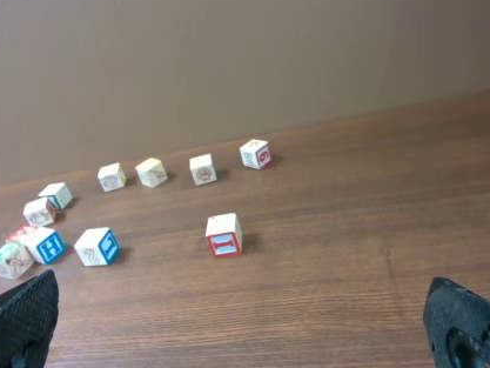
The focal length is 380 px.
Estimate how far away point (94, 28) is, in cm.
57.1
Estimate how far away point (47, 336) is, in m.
0.091
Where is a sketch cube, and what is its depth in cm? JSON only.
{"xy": [12, 261], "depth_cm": 43.4}
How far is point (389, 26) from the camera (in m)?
0.541
